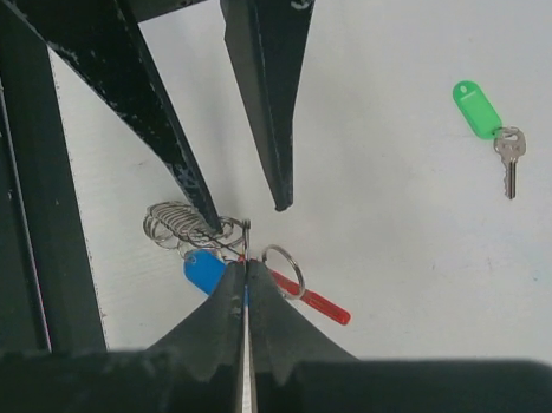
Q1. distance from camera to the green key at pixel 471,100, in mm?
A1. About 338 millimetres.

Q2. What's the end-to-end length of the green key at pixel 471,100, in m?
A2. About 0.048 metres, I think.

